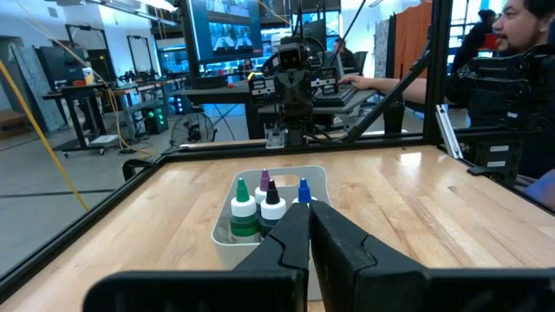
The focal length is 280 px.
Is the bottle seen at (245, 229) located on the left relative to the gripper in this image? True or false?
True
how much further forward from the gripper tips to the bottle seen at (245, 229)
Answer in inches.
~6.6 inches
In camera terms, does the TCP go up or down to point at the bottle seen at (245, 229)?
Down
